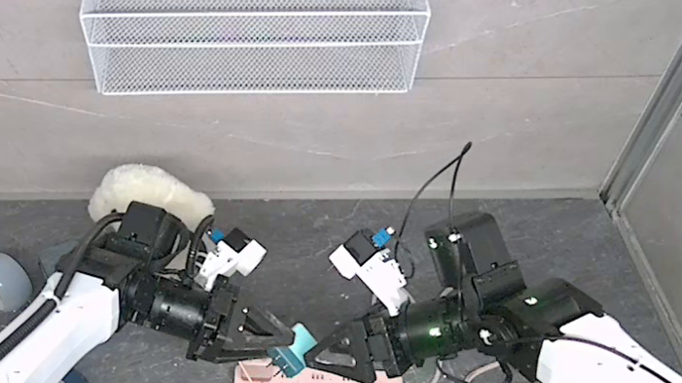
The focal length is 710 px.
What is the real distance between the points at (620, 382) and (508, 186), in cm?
79.0
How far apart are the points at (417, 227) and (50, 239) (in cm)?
61.5
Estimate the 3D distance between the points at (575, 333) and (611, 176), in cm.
80.6
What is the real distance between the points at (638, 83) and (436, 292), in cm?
45.3
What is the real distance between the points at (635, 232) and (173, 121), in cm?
83.1
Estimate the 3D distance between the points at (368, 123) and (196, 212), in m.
0.363
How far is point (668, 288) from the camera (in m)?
1.154
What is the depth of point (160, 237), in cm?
74.3
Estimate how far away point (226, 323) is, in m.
0.722
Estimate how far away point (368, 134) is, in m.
1.171
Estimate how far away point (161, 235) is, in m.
0.745
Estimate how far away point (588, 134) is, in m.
1.177
